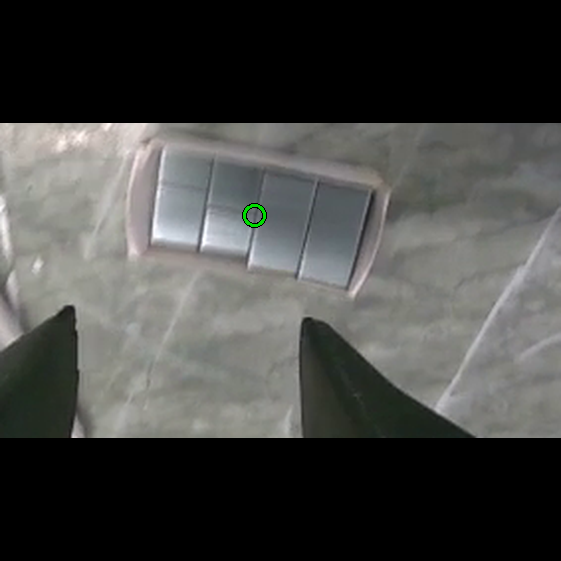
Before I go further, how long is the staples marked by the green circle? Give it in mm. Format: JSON {"estimate_mm": 64}
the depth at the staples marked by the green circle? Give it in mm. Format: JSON {"estimate_mm": 192}
